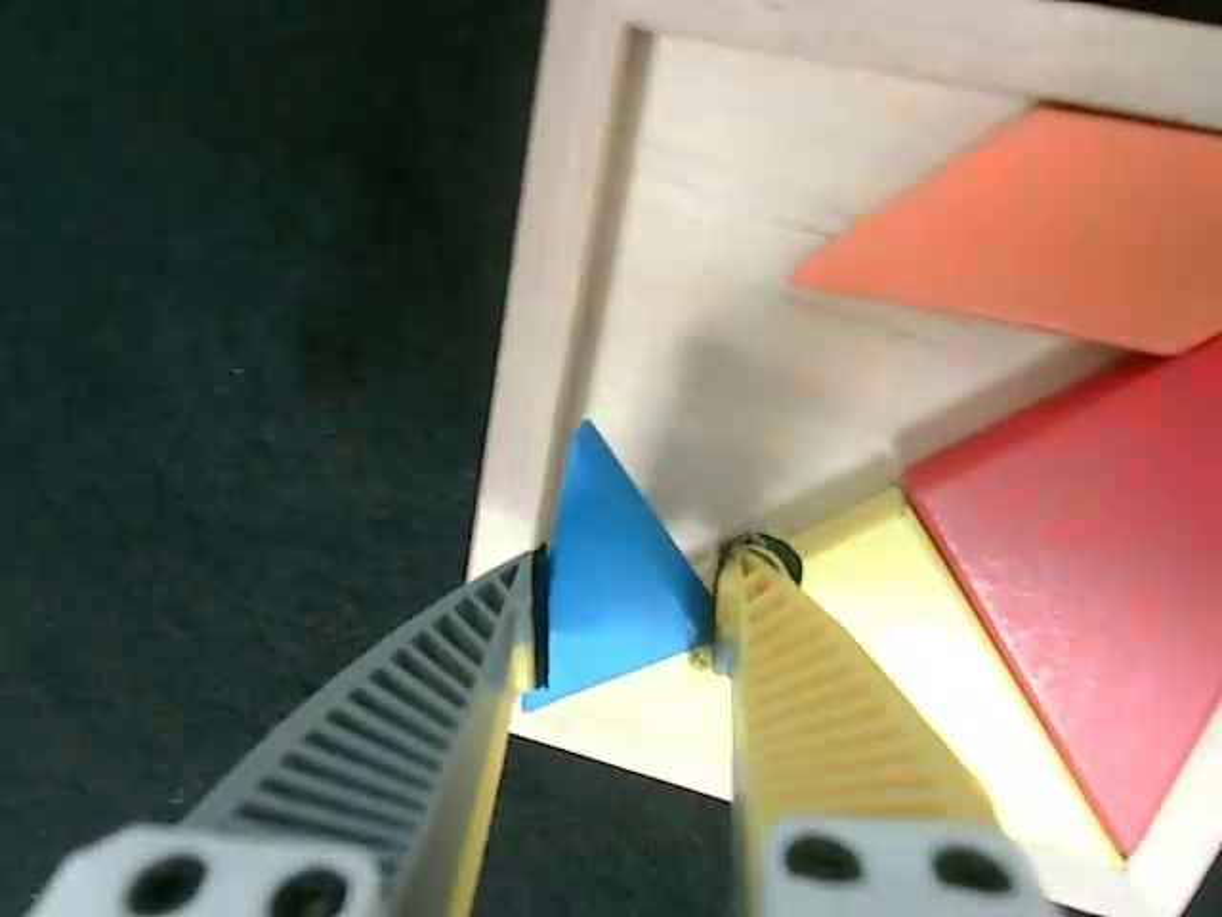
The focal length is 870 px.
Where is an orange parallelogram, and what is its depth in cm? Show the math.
Pixel: (1041, 230)
Edge pixels: (1003, 321), (1042, 107)
Apparent span = √((1042 − 1003)² + (321 − 107)²) = 218 px
Actual span ≈ 2.5 cm
Distance from the camera = focal length × actual span ÷ apparent span = 870 × 2.5 ÷ 218 = 10.0 cm
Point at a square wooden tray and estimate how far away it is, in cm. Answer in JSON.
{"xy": [573, 249], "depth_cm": 12.0}
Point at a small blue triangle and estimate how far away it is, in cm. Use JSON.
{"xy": [606, 545], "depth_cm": 11.8}
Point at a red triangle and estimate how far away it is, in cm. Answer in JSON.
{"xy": [1110, 553], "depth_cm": 11.5}
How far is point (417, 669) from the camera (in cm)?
9.9
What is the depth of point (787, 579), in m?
0.117
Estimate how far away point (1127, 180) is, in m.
0.100
